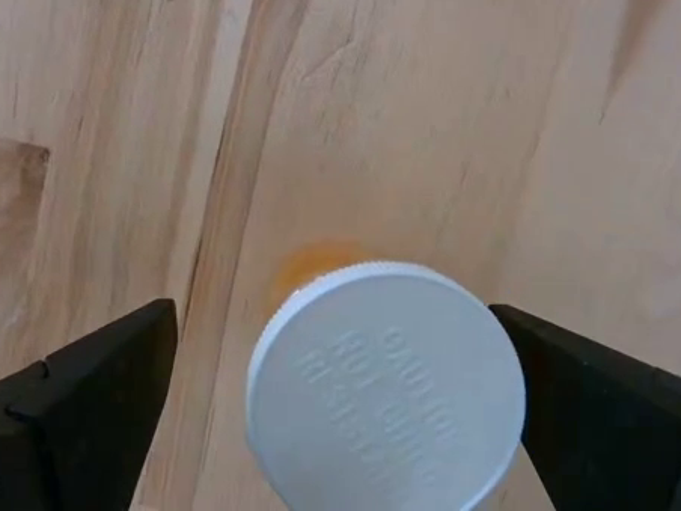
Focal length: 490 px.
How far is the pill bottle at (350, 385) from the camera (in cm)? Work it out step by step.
Actual size ≈ 4.5 cm
Endpoints: (246, 385), (525, 385)
Size in the image = 525 − 246 = 279 px
Depth = focal length × actual size ÷ size in the image = 490 × 4.5 ÷ 279 = 7.9 cm
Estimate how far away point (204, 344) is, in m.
0.139
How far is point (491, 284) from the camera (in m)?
0.143
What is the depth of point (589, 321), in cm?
14.7
